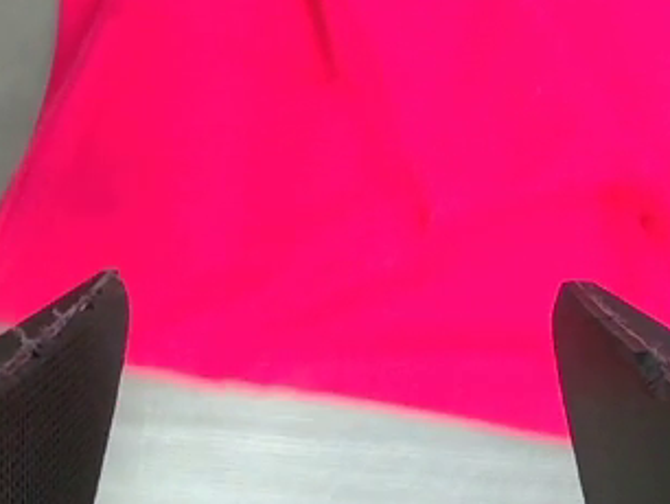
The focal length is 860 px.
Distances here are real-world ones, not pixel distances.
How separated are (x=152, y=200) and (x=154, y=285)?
0.089 feet

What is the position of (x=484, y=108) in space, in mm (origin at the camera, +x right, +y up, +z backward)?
(53, 51, -299)

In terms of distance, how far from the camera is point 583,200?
1.018 ft

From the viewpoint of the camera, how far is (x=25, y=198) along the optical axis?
266mm

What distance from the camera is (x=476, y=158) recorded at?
299 millimetres

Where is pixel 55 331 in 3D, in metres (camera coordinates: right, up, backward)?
(-0.038, -0.011, -0.119)

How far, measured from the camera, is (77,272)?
0.272 metres

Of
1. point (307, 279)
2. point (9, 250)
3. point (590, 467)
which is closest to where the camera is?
point (590, 467)

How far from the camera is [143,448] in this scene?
0.934 feet

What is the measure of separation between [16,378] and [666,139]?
27.6cm

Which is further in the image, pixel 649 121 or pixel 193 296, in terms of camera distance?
pixel 649 121

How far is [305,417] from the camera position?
29.6 centimetres

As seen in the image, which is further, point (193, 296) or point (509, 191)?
point (509, 191)

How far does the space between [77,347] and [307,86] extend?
0.571 feet

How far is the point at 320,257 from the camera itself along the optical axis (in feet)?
0.946

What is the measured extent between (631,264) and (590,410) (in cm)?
20.1

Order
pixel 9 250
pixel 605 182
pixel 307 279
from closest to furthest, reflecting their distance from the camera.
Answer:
1. pixel 9 250
2. pixel 307 279
3. pixel 605 182

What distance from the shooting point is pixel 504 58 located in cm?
29.9

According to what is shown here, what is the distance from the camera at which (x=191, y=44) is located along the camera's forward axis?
0.272 metres

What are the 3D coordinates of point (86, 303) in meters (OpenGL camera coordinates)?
(-0.038, -0.008, -0.133)

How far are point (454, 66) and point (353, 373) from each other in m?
0.111

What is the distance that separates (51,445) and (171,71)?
0.587 feet

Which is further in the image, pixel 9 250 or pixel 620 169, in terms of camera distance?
pixel 620 169
